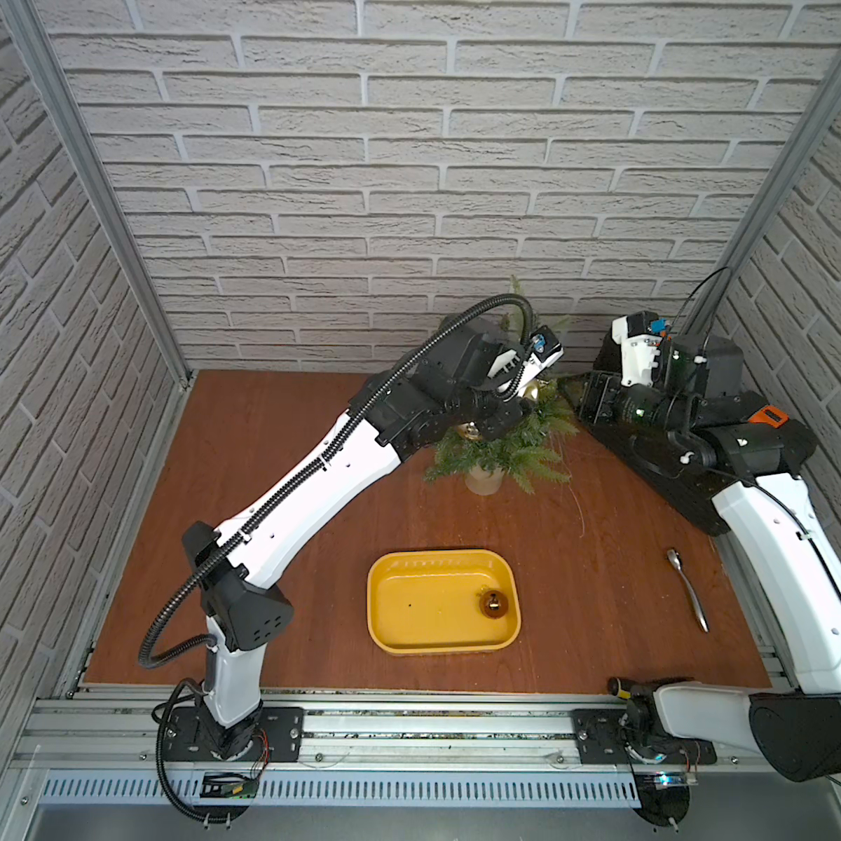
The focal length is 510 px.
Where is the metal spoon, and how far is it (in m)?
(675, 556), 0.922 m
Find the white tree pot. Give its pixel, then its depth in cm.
(479, 483), 100.3 cm
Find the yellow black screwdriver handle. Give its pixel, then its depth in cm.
(622, 688), 78.0 cm
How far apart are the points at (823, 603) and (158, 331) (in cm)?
119.1
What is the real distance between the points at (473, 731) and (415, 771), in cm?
10.3
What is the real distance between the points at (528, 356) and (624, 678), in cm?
58.4
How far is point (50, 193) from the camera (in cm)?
79.6
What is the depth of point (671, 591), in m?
0.902
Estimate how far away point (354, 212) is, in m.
0.957
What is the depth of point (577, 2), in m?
0.712
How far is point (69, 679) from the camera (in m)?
0.848
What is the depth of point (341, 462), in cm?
47.5
